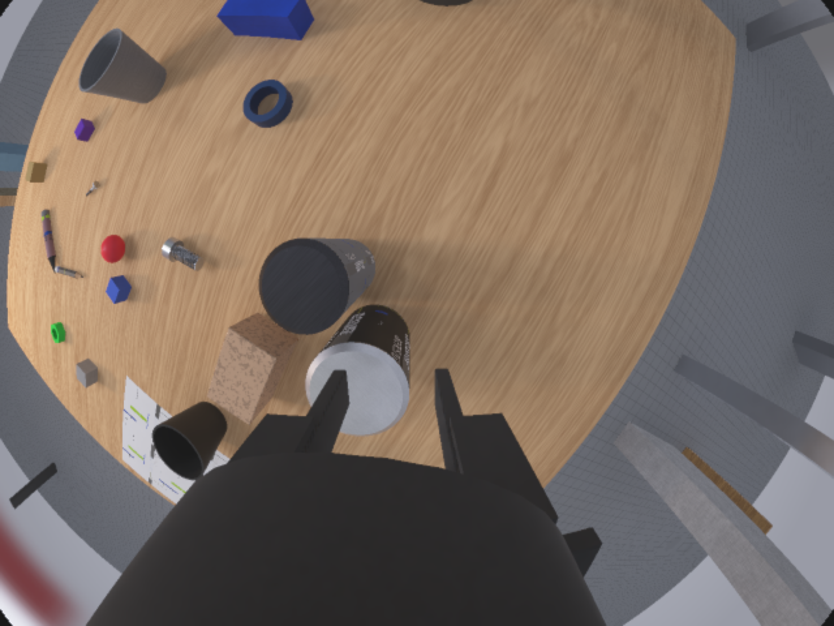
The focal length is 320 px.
For alignment with the can seen at (x=368, y=368), is a left correction of the hand required? Return a boolean. True
how far up or down should you move the gripper, in its own frame, to line up on the block seen at (x=267, y=18) (cm)? up: 30.8
How far ahead, along the approach direction, is the box seen at (x=250, y=365) from the gripper fingers (cm)? Just the number. 10.0
Is the cup seen at (x=198, y=431) inside 40 cm of the manipulator's finger tips? Return a boolean. True
Where's the roll of tape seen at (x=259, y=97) relative to you, gripper frame, all three ways (cm)? left: 14.3, up: 22.9, forward: 14.4
to point at the can seen at (x=314, y=282) how must the gripper move in left right and up down
[cm] left: 4.0, up: 4.7
